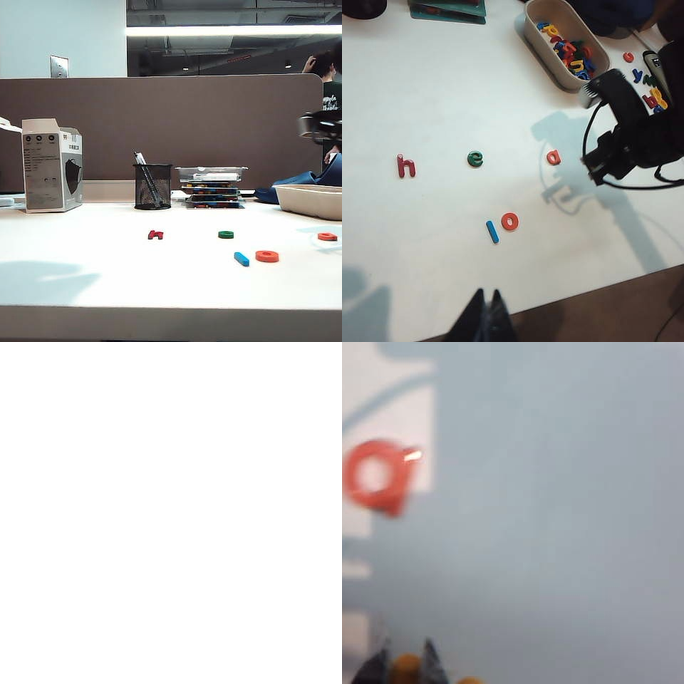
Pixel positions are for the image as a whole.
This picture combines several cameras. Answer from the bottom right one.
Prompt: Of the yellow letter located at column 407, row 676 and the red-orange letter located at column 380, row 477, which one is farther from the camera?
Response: red-orange letter

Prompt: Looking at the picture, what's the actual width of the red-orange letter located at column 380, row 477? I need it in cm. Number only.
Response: 2.3

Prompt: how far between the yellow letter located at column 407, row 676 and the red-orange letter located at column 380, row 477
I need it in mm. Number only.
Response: 62

